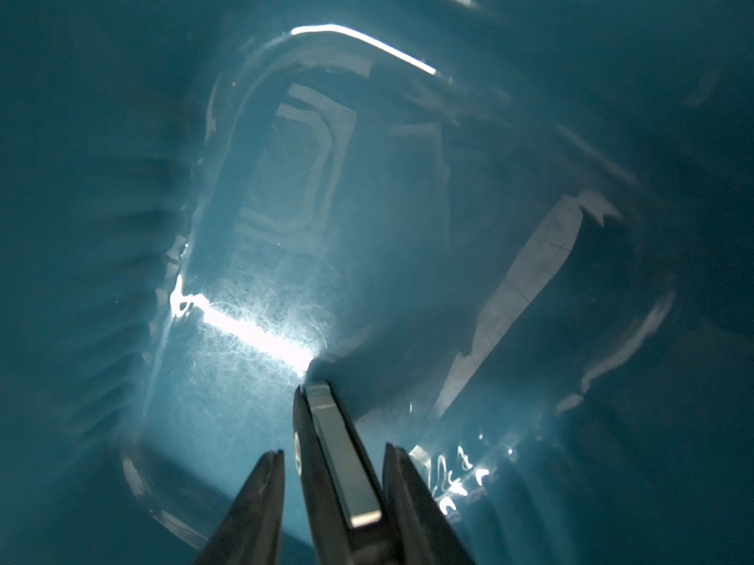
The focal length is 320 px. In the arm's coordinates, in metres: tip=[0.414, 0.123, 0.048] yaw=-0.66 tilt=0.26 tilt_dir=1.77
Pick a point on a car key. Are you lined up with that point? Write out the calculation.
Car key: at (336, 456)
Where the gripper would land: (332, 468)
Offset right in the picture ≈ 0.002 m
Offset up in the picture ≈ 0.009 m
Picture right, in the arm's axes = (cos(yaw), sin(yaw)) = (cos(-0.66), sin(-0.66)) = (0.790, -0.613)
Picture up, in the arm's axes = (-sin(yaw), cos(yaw)) = (0.613, 0.790)
Move = offset right × picture right + offset up × picture up = 0.002 × (0.790, -0.613) + 0.009 × (0.613, 0.790) = (0.007, 0.006) m
New position = tip + move = (0.414, 0.123) + (0.007, 0.006) = (0.421, 0.129) m
Length of the move = √(0.007² + 0.006²) = 0.009 m
Lined up (within 0.02 m)? 0.009 < 0.02, so yes
